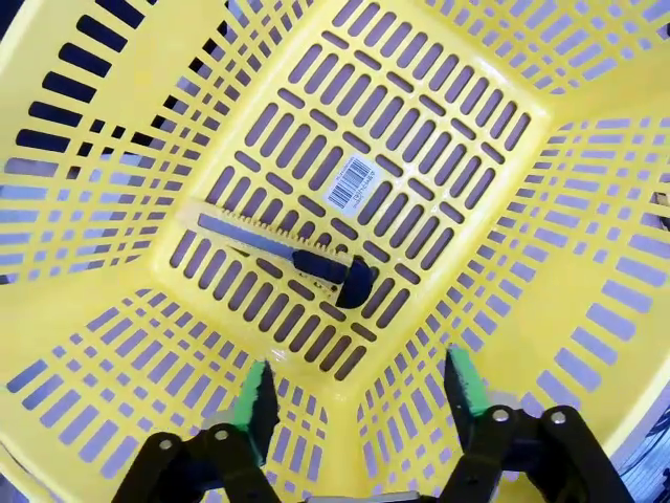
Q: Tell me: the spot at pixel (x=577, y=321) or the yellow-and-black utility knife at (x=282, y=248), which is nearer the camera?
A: The spot at pixel (x=577, y=321)
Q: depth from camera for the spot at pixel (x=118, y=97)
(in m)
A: 0.140 m
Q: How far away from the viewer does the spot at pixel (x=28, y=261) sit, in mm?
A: 143 mm
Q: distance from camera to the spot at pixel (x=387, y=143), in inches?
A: 10.0 in
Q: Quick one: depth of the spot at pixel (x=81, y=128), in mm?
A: 131 mm
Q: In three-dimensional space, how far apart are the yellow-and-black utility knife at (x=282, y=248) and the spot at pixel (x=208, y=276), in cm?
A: 6.2 cm
